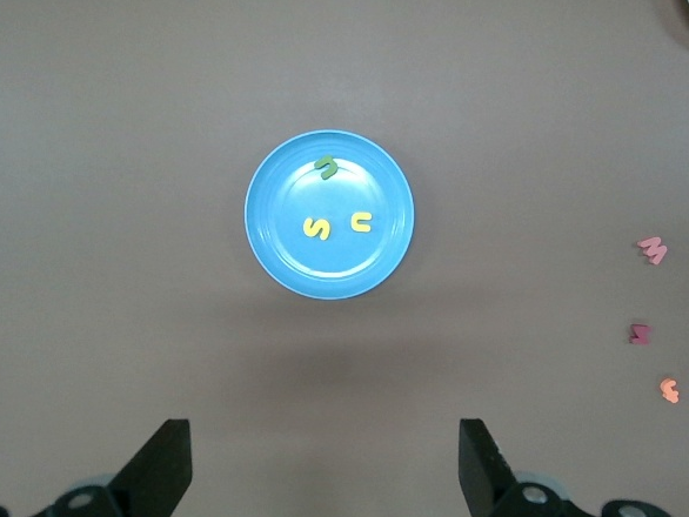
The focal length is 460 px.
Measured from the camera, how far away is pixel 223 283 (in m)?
0.57

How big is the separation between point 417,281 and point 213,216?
0.863ft

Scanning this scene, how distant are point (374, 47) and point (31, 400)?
619mm

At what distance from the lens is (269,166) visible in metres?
0.54

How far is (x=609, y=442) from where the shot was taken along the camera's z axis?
590 millimetres

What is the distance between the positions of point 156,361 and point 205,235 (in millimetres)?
175

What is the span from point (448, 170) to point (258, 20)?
28.4 centimetres

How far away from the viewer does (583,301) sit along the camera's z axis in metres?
0.57

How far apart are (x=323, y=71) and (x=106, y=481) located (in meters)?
0.60

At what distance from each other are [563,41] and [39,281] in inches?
27.56

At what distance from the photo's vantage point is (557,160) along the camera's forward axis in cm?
54.2

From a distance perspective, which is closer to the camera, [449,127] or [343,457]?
[449,127]

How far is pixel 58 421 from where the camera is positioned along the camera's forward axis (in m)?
0.60

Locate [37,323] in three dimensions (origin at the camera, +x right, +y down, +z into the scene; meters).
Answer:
(-0.388, 0.082, 0.581)

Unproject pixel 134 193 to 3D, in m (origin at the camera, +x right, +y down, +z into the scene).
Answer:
(-0.254, -0.079, 0.556)

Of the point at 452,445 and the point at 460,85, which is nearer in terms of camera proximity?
the point at 460,85

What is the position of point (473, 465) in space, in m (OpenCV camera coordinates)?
(0.037, 0.060, 0.131)

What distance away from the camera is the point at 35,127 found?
54.7 centimetres

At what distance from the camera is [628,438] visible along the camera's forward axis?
0.59 m

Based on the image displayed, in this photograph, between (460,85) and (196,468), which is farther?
(196,468)

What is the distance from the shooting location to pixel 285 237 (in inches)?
21.76
